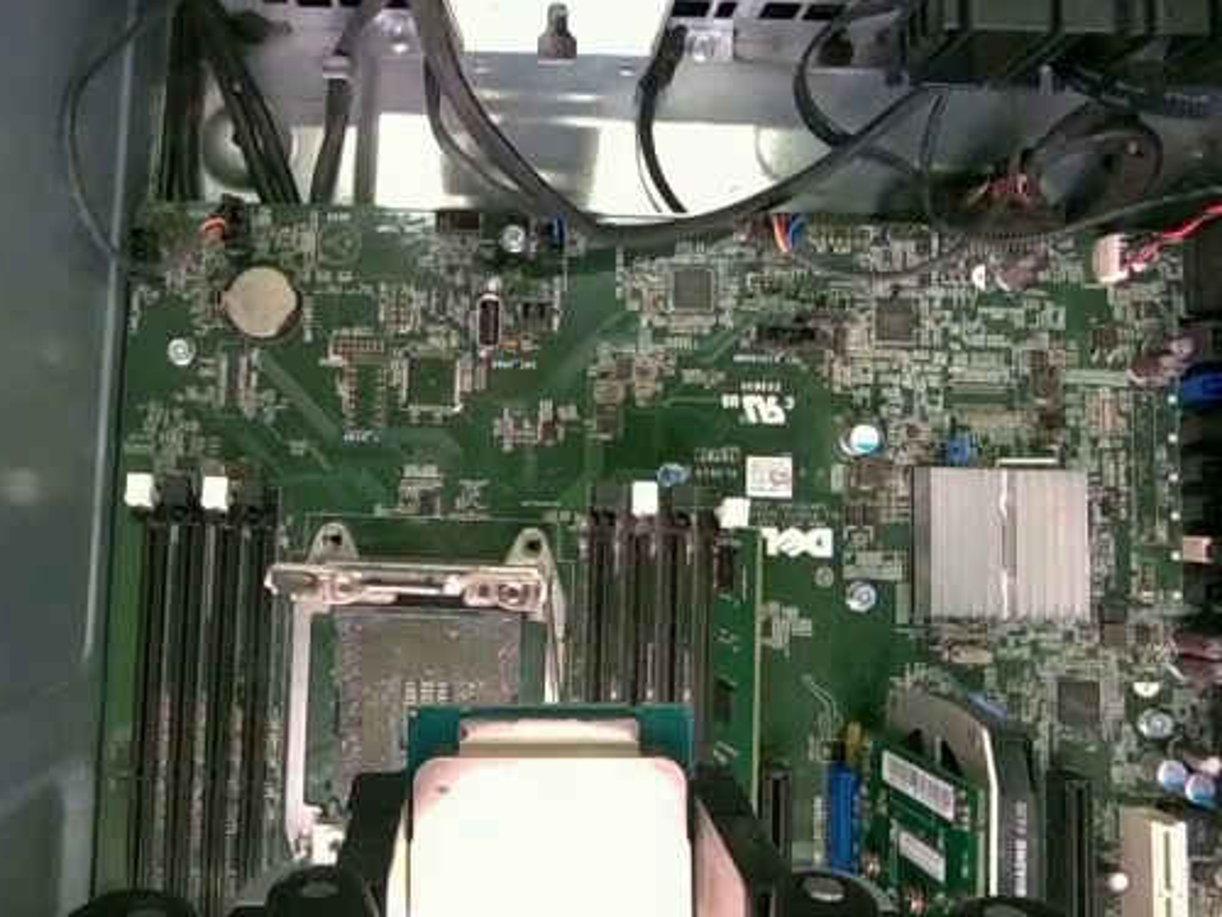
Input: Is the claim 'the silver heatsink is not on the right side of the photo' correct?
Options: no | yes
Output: no
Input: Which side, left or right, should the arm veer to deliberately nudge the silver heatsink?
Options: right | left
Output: right
